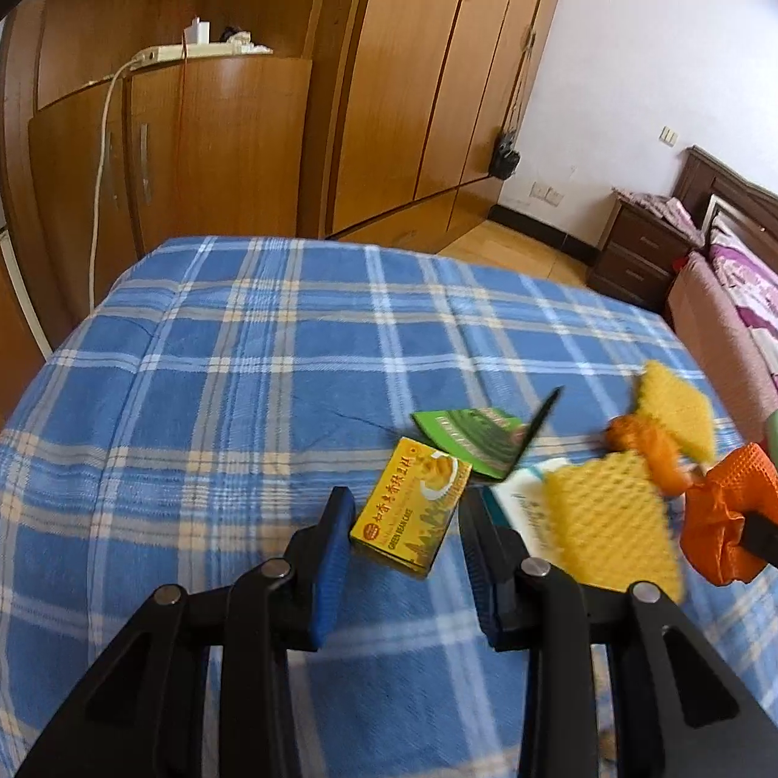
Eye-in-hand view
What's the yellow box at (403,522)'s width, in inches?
1.0in
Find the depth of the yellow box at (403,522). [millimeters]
108mm
